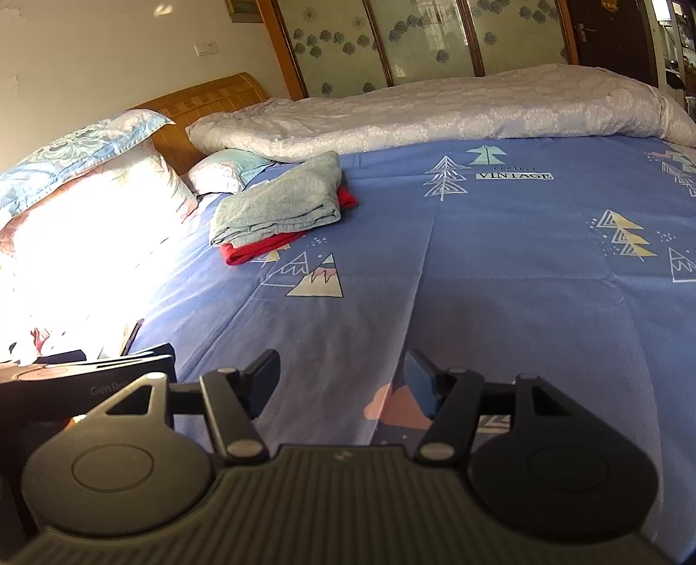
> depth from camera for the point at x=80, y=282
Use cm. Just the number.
63.6
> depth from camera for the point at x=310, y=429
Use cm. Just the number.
27.0
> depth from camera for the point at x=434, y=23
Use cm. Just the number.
155.8
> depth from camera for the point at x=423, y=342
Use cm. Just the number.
31.9
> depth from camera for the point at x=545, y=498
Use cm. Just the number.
3.8
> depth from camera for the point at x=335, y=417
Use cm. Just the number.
27.5
